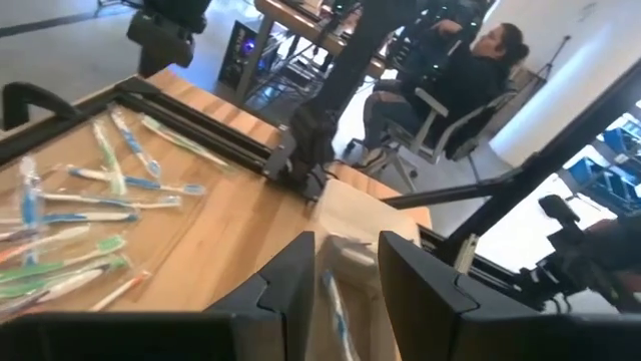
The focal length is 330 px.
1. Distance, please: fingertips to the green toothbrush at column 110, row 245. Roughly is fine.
16in
